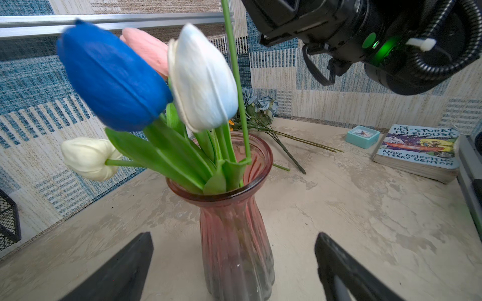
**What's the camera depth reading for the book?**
The book sits about 409 millimetres away.

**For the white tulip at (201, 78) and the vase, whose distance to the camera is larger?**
the vase

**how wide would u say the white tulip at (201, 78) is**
It's about 27 millimetres across.

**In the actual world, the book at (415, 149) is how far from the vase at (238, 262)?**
Roughly 507 millimetres.

